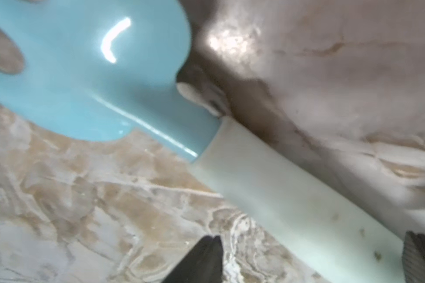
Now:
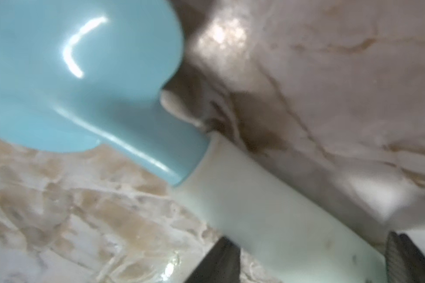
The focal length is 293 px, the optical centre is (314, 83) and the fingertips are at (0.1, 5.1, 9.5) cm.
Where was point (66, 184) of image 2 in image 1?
[91, 177]
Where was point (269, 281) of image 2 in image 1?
[272, 272]
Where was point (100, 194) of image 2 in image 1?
[120, 187]
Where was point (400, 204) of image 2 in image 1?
[383, 193]
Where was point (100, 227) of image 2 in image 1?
[120, 218]
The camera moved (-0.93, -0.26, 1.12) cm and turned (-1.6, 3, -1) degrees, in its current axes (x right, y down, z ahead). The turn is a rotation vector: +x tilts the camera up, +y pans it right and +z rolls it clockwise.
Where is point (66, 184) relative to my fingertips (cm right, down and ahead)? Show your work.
Same point in image 1: (91, 177)
Lens distortion: small
With the camera's turn undone = (91, 177) rotated by (1.6, -3, 1) degrees = (66, 168)
Shift in y = 168 − 184 = -16 px
Pixels from centre = 168 − 83 = 85 px
Depth = (focal length × move down − pixels from centre × move ahead) ÷ shift = (293 × (-0.26) − 85 × 1.12) ÷ (-16) = (-76.18 − 95.2) ÷ (-16) = -171.38 ÷ (-16) = 10.7 cm
Right of the camera ≈ -9.1 cm
Down from the camera ≈ 3.4 cm
Offset = (right, down, depth) − fingertips = (-9.1, 3.4, 10.7) − (0.1, 5.1, 9.5) = (-9.2, -1.7, 1.2) cm
Between the fingers? no
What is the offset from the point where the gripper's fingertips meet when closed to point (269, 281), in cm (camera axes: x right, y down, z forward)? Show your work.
Same point in image 1: (272, 272)
Lens distortion: small
With the camera's turn undone = (272, 272) rotated by (1.6, -3, 1) degrees = (254, 261)
Shift in y = 261 − 281 = -20 px
Pixels from centre = 261 − 83 = 178 px
Depth = (focal length × move down − pixels from centre × move ahead) ÷ shift = (293 × (-0.26) − 178 × 1.12) ÷ (-20) = (-76.18 − 199.36) ÷ (-20) = -275.54 ÷ (-20) = 13.8 cm
Right of the camera ≈ -2.1 cm
Down from the camera ≈ 8.7 cm
Offset = (right, down, depth) − fingertips = (-2.1, 8.7, 13.8) − (0.1, 5.1, 9.5) = (-2.2, 3.6, 4.3) cm
Between the fingers? no
